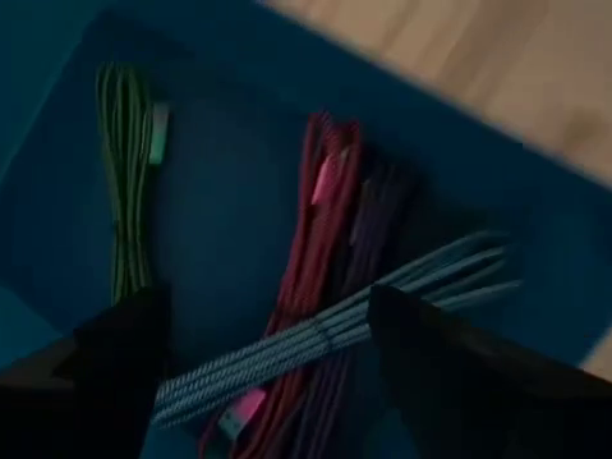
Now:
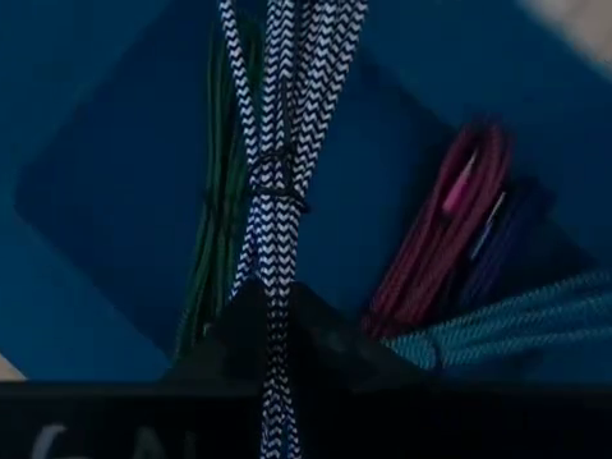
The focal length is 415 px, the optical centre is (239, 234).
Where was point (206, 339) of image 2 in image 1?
on the gripper
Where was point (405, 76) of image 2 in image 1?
[264, 87]
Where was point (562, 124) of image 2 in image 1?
[379, 105]
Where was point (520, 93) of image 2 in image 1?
[339, 85]
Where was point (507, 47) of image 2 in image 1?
[305, 50]
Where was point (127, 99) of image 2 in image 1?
[41, 158]
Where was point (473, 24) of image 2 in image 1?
[274, 37]
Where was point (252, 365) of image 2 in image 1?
on the gripper
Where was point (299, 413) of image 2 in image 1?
on the gripper
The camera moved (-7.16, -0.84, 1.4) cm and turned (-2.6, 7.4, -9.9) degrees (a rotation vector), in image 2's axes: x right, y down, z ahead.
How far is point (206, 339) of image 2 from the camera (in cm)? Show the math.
In image 1: it moves with the camera, so can't triangulate
Depth: about 7.3 cm
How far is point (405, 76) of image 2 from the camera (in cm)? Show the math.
In image 1: (264, 87)
Lens distortion: small
Without the rotation = (264, 87) rotated by (2.6, -7.4, 9.9) degrees = (237, 68)
Parallax in x = 237 - 405 = -168 px
Pixels from centre = 237 - 239 = -2 px
Depth = (focal length * move right - pixels from centre * move ahead) / parallax = (415 * (-7.16) - (-2) * 1.4) / (-168) = (-2971.4 - (-2.8)) / (-168) = -2968.6 / (-168) = 17.7 cm
